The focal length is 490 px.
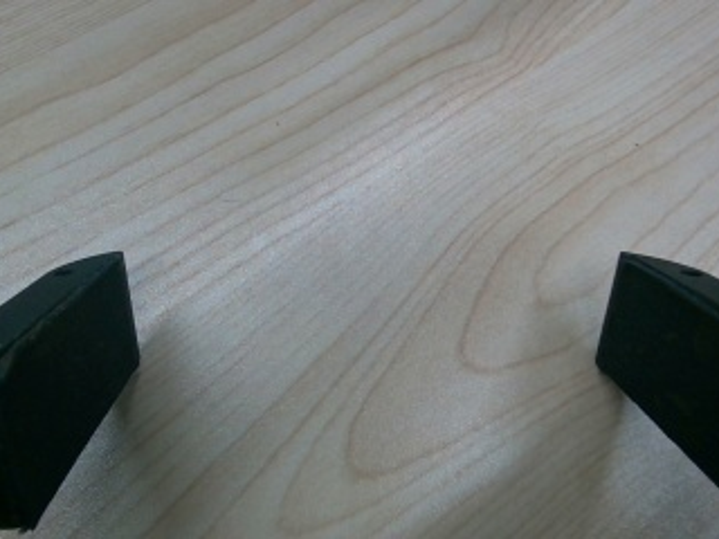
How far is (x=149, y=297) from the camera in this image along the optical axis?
0.350 feet

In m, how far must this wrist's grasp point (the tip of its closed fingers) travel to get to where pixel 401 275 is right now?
0.007

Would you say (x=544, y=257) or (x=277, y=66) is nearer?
(x=544, y=257)

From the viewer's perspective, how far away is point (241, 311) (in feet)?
0.35

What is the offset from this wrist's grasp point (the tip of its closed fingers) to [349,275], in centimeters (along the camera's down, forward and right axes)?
(-0.1, 0.1, -0.5)

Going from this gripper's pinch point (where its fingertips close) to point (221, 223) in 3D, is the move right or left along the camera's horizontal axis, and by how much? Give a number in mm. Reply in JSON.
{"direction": "left", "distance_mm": 36}

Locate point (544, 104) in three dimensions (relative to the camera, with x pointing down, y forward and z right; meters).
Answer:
(-0.047, 0.141, 0.052)

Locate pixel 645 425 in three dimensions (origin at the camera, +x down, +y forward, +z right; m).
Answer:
(0.032, 0.104, 0.059)

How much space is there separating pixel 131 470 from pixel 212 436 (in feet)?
0.05

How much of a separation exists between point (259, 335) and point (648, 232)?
9.8 cm

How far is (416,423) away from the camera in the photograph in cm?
10.0

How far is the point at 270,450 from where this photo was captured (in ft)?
0.31

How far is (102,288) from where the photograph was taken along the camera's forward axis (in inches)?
3.04

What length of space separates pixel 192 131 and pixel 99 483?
8.7 cm

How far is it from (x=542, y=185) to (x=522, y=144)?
0.53 inches

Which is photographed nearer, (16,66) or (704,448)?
(704,448)

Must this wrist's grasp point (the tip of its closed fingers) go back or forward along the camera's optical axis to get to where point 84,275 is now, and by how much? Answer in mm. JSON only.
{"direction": "back", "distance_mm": 35}

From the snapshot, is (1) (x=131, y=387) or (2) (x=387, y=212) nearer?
(1) (x=131, y=387)

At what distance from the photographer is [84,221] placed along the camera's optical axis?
0.11 meters

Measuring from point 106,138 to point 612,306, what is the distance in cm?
12.4

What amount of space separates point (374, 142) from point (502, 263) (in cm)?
4.6

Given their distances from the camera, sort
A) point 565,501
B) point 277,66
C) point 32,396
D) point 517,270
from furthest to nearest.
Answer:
point 277,66 > point 517,270 > point 565,501 > point 32,396

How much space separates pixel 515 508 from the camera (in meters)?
0.10

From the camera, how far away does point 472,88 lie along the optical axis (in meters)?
0.14

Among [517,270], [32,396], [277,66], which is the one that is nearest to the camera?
[32,396]

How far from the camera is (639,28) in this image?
0.16 metres

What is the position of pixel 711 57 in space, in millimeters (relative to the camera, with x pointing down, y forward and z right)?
(-64, 154, 106)
